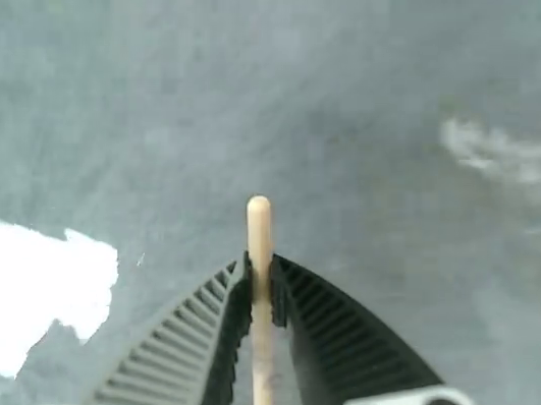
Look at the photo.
camera to point x=233, y=340 distance pls
10.6 centimeters
The chopstick at x=259, y=285 is how far from the camera?
13.0 centimeters
Point x=205, y=333 — depth?
9.7 centimeters
